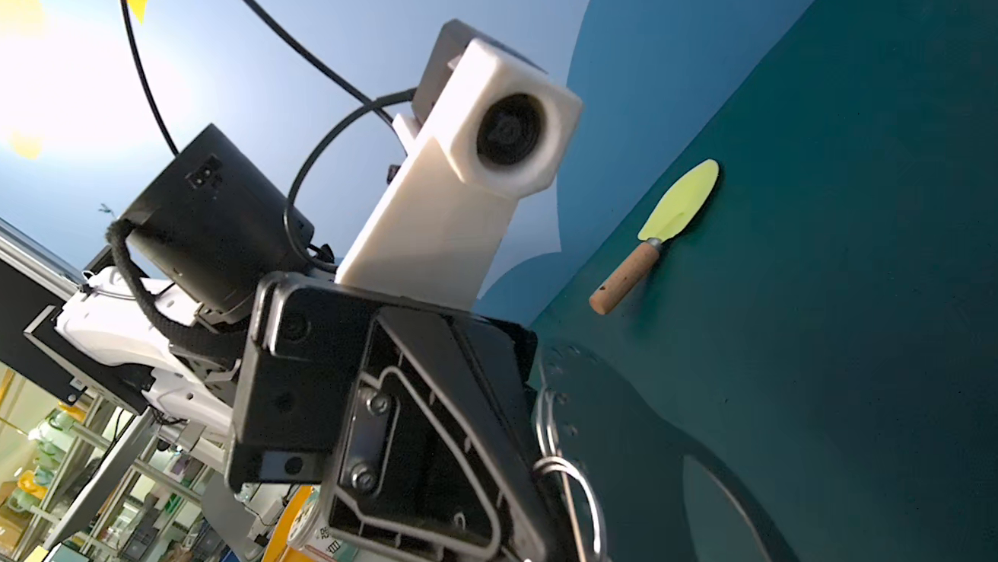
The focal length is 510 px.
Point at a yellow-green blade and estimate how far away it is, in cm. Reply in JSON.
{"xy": [690, 189], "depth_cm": 52.6}
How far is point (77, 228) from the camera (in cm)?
72.6
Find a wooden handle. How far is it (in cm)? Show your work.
Pixel: (640, 263)
Opposite edges: (595, 311), (659, 242)
Size in pixels = √((659 − 595)² + (311 − 242)²) = 94 px
True size ≈ 9.2 cm
Depth = focal length × true size / size in pixels = 510 × 9.2 / 94 = 49.9 cm
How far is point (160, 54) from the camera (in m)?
0.639
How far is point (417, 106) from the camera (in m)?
0.160
